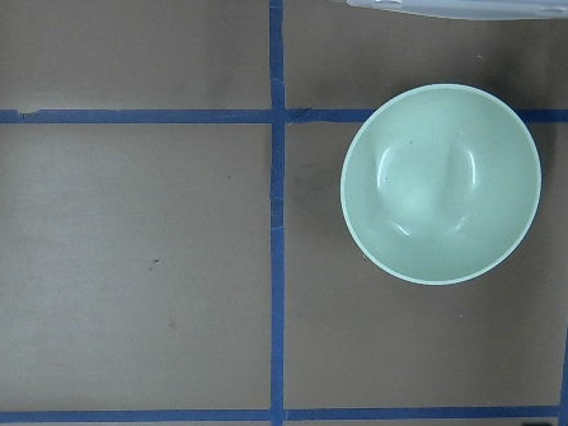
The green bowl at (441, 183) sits 443 millimetres from the camera.
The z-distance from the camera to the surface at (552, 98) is 440 millimetres.
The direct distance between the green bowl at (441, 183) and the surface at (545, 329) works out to 150 millimetres.
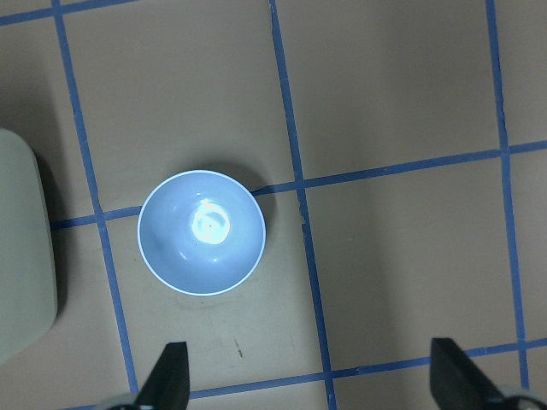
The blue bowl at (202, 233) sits 476 millimetres from the camera.
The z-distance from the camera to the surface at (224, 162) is 474 millimetres.
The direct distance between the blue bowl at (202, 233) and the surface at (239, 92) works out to 173 millimetres.
